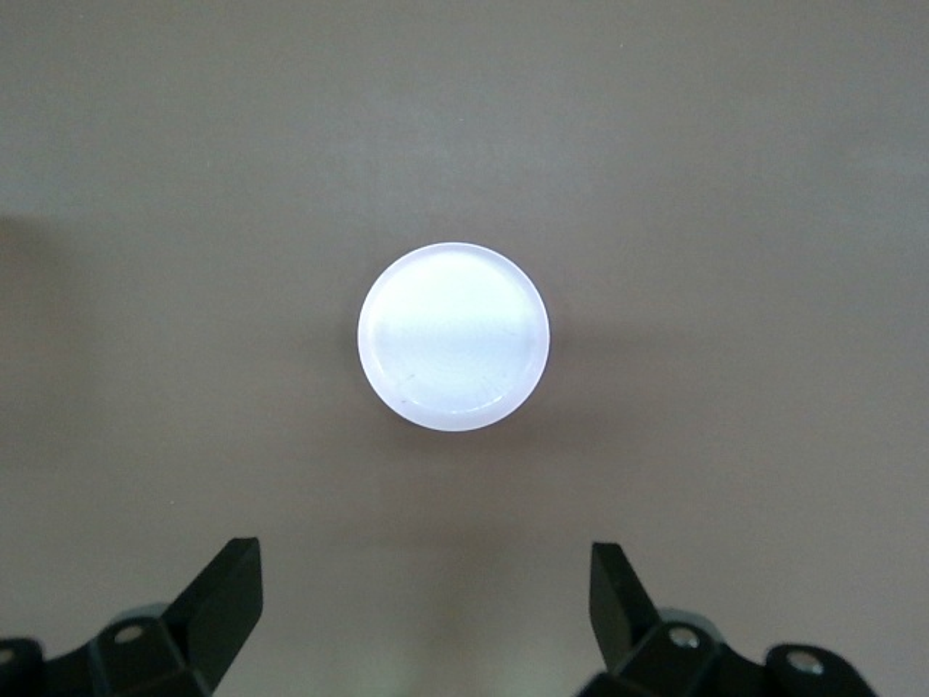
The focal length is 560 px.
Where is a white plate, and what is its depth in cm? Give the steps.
Position in the image: (453, 323)
Edge pixels: (386, 269), (520, 404)
Span in pixels = √((520 - 386)² + (404 - 269)²) = 190 px
Real span ≈ 18.4 cm
Distance = focal length × real span / span in pixels = 560 × 18.4 / 190 = 54.2 cm
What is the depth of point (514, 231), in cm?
53.8
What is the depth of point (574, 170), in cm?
52.7
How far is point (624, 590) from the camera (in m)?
0.122
